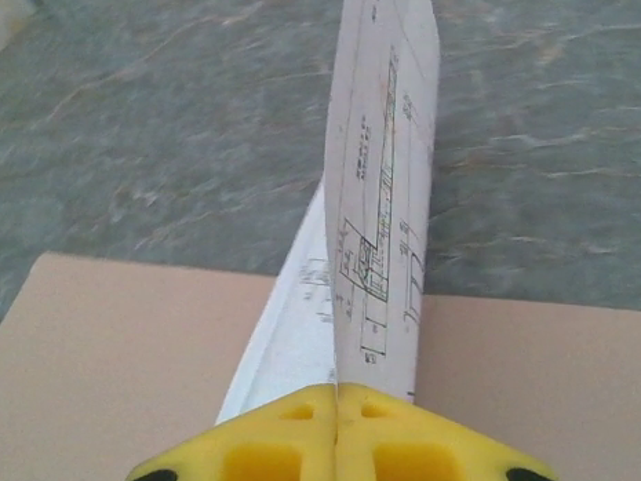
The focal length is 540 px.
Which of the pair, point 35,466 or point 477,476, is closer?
point 477,476

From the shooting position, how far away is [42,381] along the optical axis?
0.970 ft

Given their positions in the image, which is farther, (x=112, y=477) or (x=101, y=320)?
(x=101, y=320)

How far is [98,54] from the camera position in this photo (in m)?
0.457

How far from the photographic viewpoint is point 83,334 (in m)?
0.301

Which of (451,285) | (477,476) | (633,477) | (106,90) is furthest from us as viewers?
(106,90)

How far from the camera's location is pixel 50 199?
1.235 feet

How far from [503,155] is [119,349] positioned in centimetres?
22.2

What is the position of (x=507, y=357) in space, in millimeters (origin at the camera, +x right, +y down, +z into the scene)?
(76, 47, 217)

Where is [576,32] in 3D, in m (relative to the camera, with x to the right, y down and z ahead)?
(0.144, -0.117, 0.290)

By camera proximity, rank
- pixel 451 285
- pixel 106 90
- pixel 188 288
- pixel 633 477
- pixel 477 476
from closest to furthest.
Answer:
pixel 477 476, pixel 633 477, pixel 451 285, pixel 188 288, pixel 106 90

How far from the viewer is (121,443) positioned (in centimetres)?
25.9

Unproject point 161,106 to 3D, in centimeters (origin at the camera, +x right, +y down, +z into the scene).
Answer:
(-11.4, -9.7, 38.6)

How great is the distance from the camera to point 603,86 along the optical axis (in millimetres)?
266

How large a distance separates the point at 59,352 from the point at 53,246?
0.081 m

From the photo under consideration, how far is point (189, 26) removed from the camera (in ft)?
1.411

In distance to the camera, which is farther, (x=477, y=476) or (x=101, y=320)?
(x=101, y=320)

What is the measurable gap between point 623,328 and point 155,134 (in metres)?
0.305

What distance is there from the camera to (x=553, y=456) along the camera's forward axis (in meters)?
0.195

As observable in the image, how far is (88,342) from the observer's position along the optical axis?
297 millimetres

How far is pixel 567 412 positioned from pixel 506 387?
23 millimetres

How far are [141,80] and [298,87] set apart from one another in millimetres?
144

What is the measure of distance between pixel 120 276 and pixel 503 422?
8.64 inches
